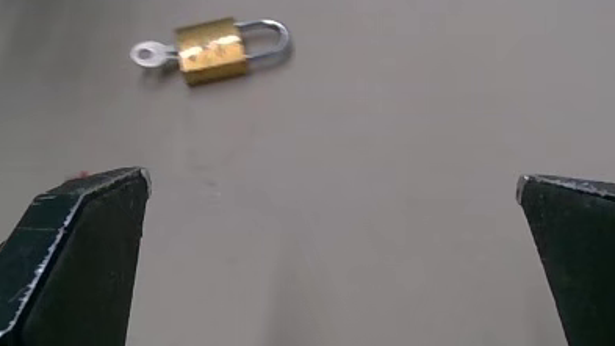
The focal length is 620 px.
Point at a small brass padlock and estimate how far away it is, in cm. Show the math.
Position in the image: (210, 52)
Edge pixels: (142, 66), (289, 34)
Span in pixels = sqrt((289 - 142)**2 + (66 - 34)**2) = 150 px
Physical span ~ 5.4 cm
Depth = focal length * physical span / span in pixels = 620 * 5.4 / 150 = 22.3 cm
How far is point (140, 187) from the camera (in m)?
0.101
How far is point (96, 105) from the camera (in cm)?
21.2
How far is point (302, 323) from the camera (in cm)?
16.3
